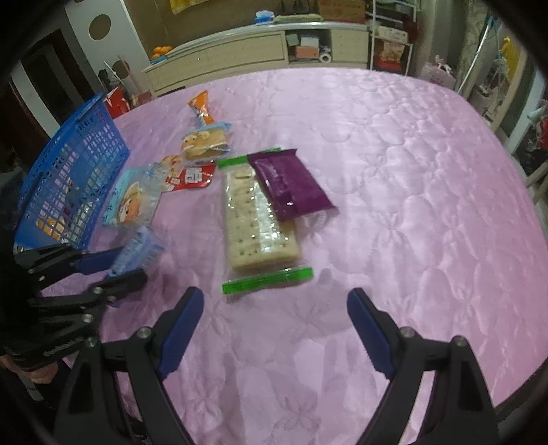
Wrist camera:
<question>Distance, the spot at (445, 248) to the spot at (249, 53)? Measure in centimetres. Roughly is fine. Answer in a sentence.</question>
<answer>Taking depth into account, the spot at (445, 248) and the spot at (249, 53) are 157 centimetres apart.</answer>
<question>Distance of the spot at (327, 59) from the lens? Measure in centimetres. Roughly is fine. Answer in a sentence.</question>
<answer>Relative to the camera, the spot at (327, 59) sits at a depth of 106 centimetres.</answer>
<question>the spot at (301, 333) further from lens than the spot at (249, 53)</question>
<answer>No</answer>
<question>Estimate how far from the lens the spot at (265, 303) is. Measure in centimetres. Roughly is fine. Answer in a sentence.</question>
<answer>The spot at (265, 303) has a depth from the camera of 15 centimetres.</answer>
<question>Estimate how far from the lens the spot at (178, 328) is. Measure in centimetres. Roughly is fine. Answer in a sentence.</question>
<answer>From the lens, the spot at (178, 328) is about 8 centimetres away.</answer>
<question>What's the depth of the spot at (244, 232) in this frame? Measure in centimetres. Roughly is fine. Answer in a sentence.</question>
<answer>Seen from the camera, the spot at (244, 232) lies at a depth of 16 centimetres.</answer>
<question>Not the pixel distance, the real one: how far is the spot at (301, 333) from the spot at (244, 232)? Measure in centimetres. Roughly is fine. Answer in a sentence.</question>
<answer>The straight-line distance between the spot at (301, 333) and the spot at (244, 232) is 9 centimetres.</answer>
